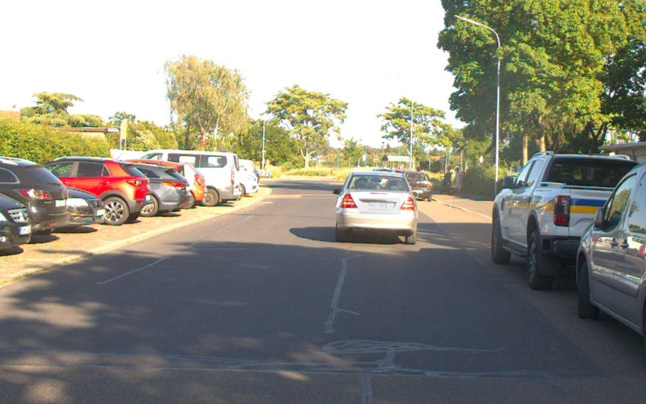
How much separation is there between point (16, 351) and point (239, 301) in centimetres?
327

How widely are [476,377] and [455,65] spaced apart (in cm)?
4297

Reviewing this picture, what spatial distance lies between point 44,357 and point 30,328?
1.33 metres

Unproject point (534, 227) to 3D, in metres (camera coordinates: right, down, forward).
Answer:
(3.03, 0.36, 12.98)

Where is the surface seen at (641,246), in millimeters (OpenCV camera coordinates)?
(2841, 376, 8010)

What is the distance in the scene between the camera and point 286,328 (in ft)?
29.5

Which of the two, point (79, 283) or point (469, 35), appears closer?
point (79, 283)

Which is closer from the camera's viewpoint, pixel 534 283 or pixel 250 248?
pixel 534 283

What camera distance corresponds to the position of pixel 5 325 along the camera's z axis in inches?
352

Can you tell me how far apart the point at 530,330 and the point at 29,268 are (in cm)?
778

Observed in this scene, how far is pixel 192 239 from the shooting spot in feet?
62.4

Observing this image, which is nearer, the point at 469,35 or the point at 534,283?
the point at 534,283

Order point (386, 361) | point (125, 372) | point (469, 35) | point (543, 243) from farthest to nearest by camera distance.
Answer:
point (469, 35) > point (543, 243) > point (386, 361) > point (125, 372)

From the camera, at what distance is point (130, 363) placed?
739cm

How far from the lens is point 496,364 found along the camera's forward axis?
298 inches

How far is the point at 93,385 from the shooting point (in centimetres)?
665

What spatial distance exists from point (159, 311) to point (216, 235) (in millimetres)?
10038

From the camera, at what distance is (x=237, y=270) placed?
13786 mm

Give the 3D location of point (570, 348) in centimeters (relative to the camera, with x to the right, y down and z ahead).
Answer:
(231, 131, 844)

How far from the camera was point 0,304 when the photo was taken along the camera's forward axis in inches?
405

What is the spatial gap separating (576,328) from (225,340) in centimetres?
376

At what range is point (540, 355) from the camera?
26.3 ft

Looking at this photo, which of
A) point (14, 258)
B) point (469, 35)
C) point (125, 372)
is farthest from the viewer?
point (469, 35)
